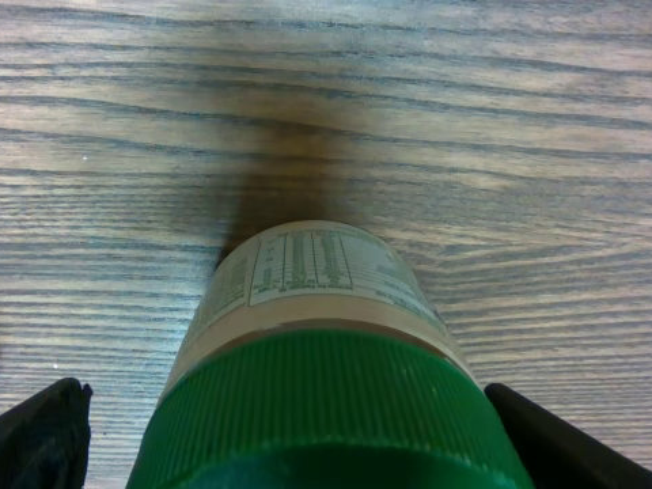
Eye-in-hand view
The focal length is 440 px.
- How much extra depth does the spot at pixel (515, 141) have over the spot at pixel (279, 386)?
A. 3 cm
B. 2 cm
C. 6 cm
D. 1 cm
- C. 6 cm
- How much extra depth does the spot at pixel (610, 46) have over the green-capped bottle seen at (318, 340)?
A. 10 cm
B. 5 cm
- B. 5 cm
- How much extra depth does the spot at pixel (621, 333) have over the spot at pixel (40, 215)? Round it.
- 3 cm
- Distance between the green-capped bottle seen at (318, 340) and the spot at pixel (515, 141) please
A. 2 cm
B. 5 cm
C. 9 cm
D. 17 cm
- C. 9 cm
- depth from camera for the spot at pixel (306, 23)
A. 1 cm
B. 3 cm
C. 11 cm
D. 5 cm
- C. 11 cm
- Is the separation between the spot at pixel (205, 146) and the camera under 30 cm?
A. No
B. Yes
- B. Yes
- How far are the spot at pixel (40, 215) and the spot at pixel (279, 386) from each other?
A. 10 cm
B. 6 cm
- A. 10 cm
